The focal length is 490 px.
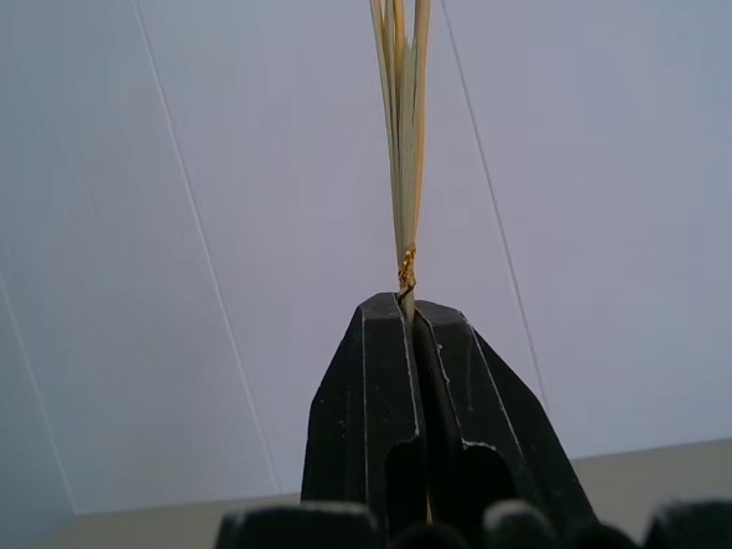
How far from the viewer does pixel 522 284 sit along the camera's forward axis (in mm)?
585

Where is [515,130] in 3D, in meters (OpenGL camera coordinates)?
(0.172, 0.165, -0.560)

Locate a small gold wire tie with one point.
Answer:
(408, 267)

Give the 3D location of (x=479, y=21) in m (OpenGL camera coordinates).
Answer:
(0.130, 0.287, -0.549)

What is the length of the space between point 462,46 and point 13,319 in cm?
81.2

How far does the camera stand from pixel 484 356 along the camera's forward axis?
0.072 meters

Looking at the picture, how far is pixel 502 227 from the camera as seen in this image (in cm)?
58.1

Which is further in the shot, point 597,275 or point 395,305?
point 597,275

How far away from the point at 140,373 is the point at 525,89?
26.67 inches

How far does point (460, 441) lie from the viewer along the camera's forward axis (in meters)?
0.061

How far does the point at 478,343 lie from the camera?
7.4cm

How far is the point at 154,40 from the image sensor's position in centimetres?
65.2

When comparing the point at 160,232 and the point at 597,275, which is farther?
the point at 160,232

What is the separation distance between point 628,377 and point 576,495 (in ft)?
1.938

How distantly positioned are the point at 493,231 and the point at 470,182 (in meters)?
0.064

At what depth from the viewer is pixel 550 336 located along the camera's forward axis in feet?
1.924

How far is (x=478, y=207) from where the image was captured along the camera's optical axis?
583 mm

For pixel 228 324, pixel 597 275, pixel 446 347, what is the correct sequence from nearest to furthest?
pixel 446 347 → pixel 597 275 → pixel 228 324
